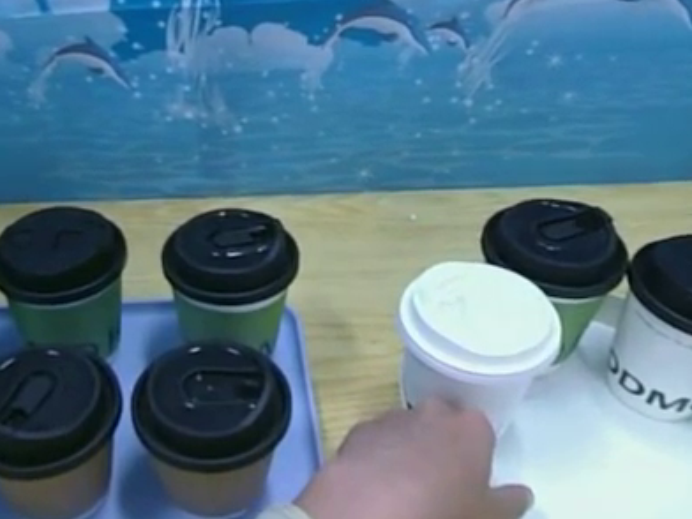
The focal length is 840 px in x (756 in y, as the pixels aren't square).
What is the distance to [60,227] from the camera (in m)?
0.530

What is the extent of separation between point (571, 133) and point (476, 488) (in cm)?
41.7

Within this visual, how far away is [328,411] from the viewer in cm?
59.0

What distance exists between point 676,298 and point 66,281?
364mm

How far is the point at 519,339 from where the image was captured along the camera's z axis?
49.0 centimetres

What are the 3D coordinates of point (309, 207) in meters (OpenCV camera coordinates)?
(-0.034, -0.053, 0.770)

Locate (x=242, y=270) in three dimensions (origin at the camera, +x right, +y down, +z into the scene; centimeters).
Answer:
(-6.5, 0.7, 52.3)

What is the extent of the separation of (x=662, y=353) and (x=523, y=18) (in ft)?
0.932

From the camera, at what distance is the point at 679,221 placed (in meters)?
0.777

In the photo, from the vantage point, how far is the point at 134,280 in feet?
2.206

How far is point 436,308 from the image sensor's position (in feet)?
1.630

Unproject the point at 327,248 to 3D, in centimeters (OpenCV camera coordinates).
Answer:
(-1.7, -1.2, 72.0)

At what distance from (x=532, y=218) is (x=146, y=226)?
33.7 cm

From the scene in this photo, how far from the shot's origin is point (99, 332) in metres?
0.565

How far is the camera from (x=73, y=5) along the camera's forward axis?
56.5cm

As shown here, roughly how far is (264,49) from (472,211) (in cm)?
26.9

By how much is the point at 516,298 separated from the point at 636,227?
0.298 meters

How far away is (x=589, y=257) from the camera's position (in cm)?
54.3
